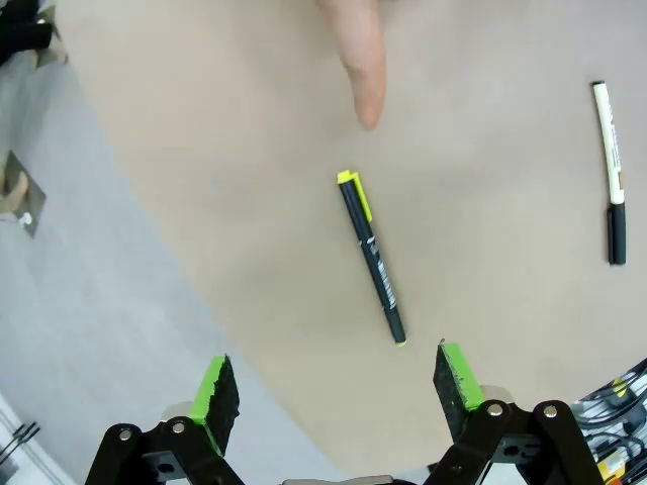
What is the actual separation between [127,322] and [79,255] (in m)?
0.382

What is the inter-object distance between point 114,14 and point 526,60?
0.319m

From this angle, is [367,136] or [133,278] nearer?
[367,136]

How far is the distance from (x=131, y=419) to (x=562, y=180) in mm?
2210

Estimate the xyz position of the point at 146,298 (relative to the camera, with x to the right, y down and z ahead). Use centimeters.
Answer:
(-73.5, 21.7, 140.1)

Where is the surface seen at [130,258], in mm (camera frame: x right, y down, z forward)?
(-775, 47, 1350)

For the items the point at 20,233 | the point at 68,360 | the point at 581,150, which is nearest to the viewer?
the point at 581,150

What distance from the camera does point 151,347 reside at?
58.57 inches

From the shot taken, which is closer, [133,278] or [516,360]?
[516,360]

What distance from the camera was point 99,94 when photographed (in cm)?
25.1

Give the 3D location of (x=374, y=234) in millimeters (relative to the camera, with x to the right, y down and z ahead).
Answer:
(37, -8, 252)

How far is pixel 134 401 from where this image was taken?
165.3cm

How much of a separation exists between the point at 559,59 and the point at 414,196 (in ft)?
0.484

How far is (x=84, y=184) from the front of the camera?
1281mm

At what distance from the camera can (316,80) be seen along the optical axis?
0.225 m

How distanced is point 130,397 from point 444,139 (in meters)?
1.996

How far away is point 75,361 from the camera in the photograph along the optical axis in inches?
65.09

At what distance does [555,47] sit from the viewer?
188 mm

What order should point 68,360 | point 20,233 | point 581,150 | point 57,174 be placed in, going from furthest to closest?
point 68,360 > point 20,233 > point 57,174 > point 581,150

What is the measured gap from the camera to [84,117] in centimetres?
119.0

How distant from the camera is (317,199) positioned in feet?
0.822

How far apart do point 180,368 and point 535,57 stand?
1.663 metres

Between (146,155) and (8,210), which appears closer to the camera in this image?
(146,155)
